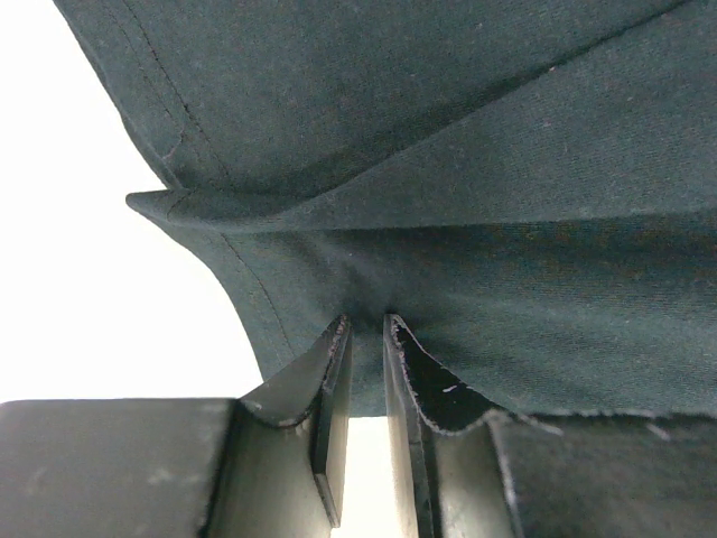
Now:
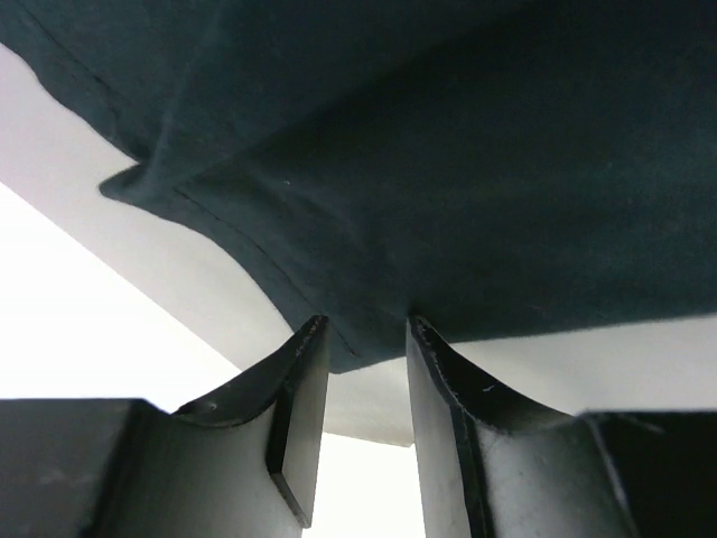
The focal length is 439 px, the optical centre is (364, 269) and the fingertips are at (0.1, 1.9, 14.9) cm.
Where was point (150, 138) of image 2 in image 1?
[207, 171]
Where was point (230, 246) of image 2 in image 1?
[230, 281]
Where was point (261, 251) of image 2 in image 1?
[265, 295]
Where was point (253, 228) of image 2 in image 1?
[274, 273]
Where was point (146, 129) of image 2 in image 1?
[208, 162]
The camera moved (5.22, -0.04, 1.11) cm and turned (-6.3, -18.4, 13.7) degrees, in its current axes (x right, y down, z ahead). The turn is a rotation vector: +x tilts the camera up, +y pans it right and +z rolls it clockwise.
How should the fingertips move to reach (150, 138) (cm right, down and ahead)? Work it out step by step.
In image 1: (207, 171)
Lens distortion: small
With the camera's turn undone = (207, 171) rotated by (6.3, 18.4, -13.7) degrees = (328, 150)
Parallax in x = 328 − 150 = 178 px
Pixels from centre = 328 − 364 = -36 px
Depth = (focal length × move right − pixels from centre × move ahead) ÷ parallax = (439 × 5.22 − (-36) × 1.11) ÷ 178 = (2291.58 − (-39.96)) ÷ 178 = 2331.54 ÷ 178 = 13.1 cm
Right of the camera = (x − centre x) × depth ÷ focal length = (150 − 364) × 13.1 ÷ 439 = -6.4 cm
Down from the camera = (y − centre y) × depth ÷ focal length = (138 − 269) × 13.1 ÷ 439 = -3.9 cm
From the fingertips = (right, down, depth) − fingertips = (-6.4, -3.9, 13.1) − (0.1, 1.9, 14.9) = (-6.5, -5.8, -1.8) cm
If I closed now, would that point be between the fingertips? no
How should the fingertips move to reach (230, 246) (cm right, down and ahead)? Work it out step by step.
In image 1: (230, 281)
Lens distortion: small
With the camera's turn undone = (230, 281) rotated by (6.3, 18.4, -13.7) degrees = (374, 247)
Parallax in x = 374 − 230 = 144 px
Pixels from centre = 374 − 364 = 10 px
Depth = (focal length × move right − pixels from centre × move ahead) ÷ parallax = (439 × 5.22 − 10 × 1.11) ÷ 144 = (2291.58 − 11.1) ÷ 144 = 2280.48 ÷ 144 = 15.8 cm
Right of the camera = (x − centre x) × depth ÷ focal length = (230 − 364) × 15.8 ÷ 439 = -4.8 cm
Down from the camera = (y − centre y) × depth ÷ focal length = (246 − 269) × 15.8 ÷ 439 = -0.8 cm
From the fingertips = (right, down, depth) − fingertips = (-4.8, -0.8, 15.8) − (0.1, 1.9, 14.9) = (-4.9, -2.7, 0.9) cm
If I closed now, would that point be between the fingertips? no
